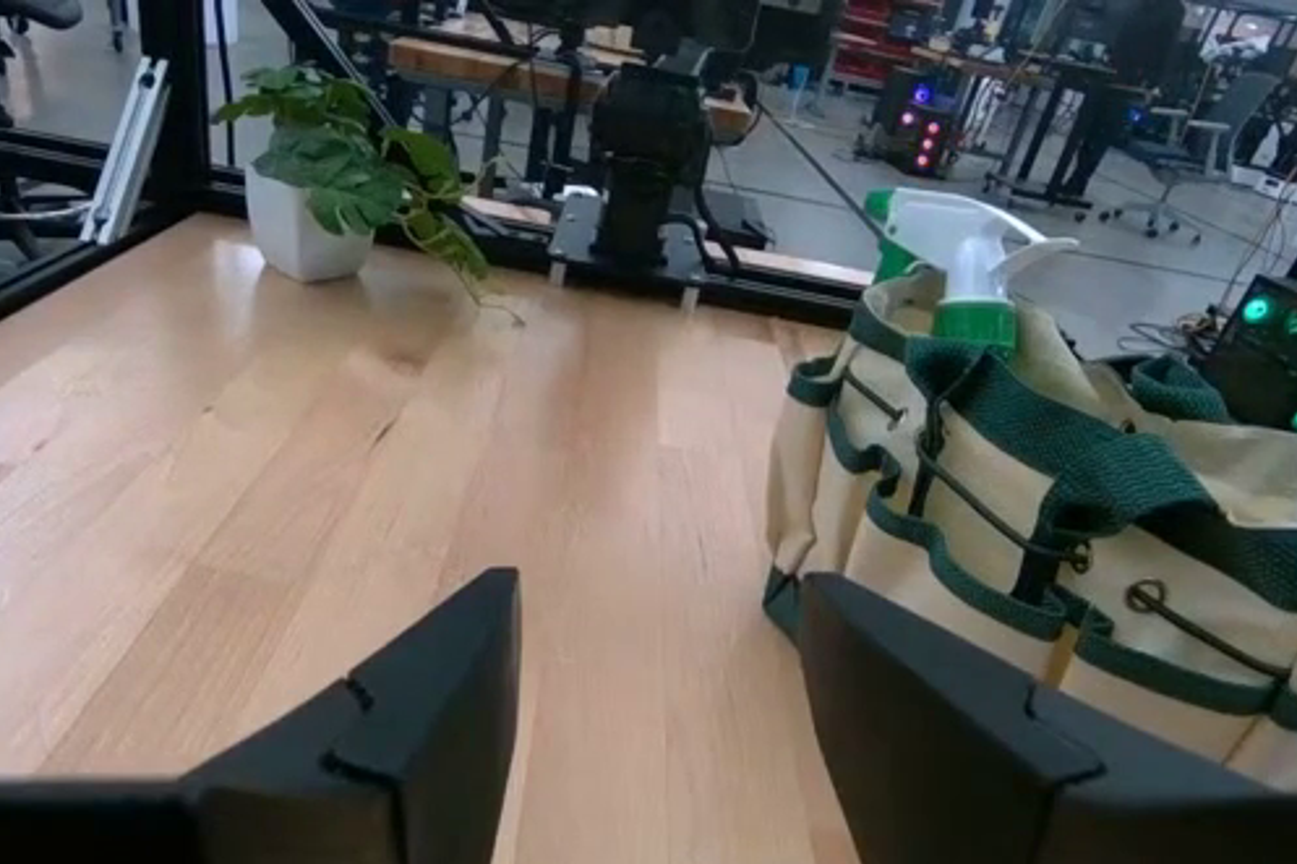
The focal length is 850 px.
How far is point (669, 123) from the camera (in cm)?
61.9
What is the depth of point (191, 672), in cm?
28.0
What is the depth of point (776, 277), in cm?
70.7
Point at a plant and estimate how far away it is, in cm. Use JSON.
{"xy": [377, 184], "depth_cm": 51.5}
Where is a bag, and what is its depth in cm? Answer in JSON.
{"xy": [1173, 552], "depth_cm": 20.6}
